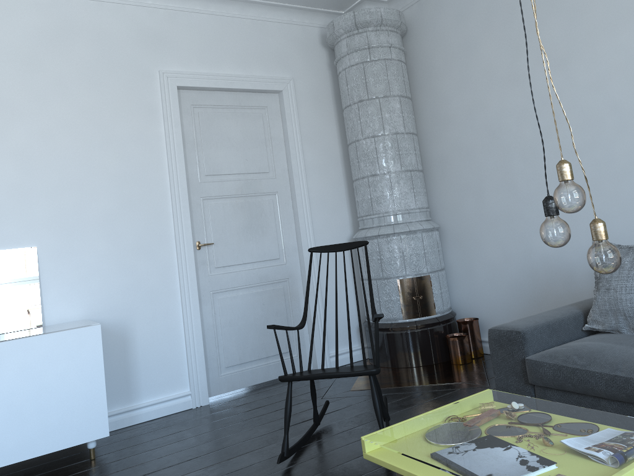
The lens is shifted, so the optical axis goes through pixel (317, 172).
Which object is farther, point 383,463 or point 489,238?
point 489,238

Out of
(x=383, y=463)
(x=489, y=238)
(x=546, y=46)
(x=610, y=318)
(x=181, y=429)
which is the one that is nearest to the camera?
(x=383, y=463)

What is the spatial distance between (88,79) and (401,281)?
9.06 ft

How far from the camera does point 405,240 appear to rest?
14.1 ft

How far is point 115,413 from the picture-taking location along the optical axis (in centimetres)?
356

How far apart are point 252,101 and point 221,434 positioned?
255 cm

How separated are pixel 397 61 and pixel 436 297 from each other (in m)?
1.96

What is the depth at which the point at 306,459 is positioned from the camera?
2.64 metres

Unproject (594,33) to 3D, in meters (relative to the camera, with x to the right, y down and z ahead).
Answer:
(1.75, -0.88, 3.44)

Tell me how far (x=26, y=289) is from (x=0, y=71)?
4.70 feet

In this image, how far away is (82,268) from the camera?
3.63 m

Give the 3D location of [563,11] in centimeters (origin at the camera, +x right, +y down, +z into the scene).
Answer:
(163, -107, 361)

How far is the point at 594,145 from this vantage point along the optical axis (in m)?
3.47

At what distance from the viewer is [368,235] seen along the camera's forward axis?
4.37m

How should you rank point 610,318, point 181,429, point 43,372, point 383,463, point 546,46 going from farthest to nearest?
point 546,46
point 181,429
point 43,372
point 610,318
point 383,463

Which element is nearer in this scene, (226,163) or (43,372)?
(43,372)

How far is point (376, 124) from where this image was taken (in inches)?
176

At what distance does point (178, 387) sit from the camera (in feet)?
12.5

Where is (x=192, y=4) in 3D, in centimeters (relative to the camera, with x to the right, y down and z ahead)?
(-100, -135, 439)

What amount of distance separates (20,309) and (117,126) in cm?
136

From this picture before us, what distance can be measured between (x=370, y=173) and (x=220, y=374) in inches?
75.8

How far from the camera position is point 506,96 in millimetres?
4024

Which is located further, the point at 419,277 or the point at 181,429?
the point at 419,277
